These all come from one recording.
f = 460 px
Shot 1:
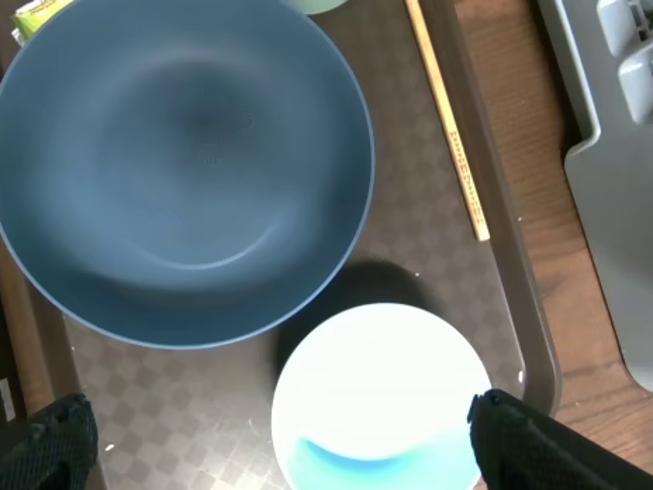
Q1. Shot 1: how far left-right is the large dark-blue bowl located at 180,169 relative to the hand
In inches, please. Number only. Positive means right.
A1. -2.4

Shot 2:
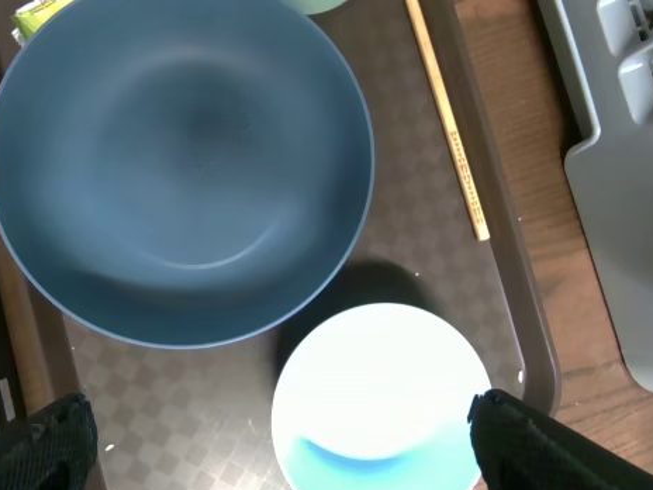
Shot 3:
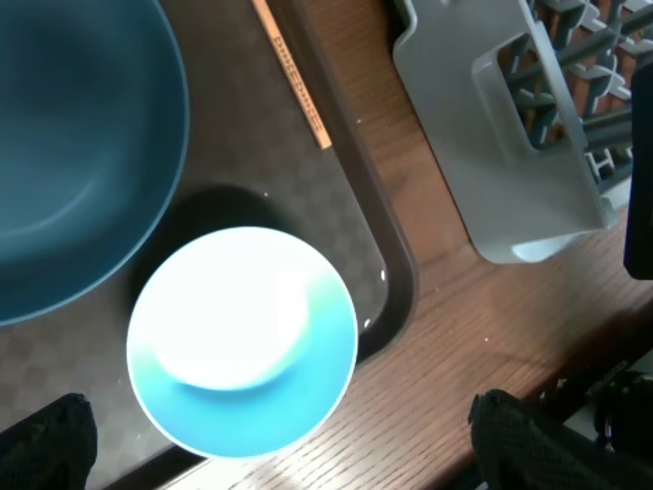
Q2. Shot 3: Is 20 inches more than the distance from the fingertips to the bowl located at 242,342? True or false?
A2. True

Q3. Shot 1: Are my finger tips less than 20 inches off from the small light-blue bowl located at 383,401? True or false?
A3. True

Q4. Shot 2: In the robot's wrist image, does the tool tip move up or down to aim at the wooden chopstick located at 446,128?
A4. up

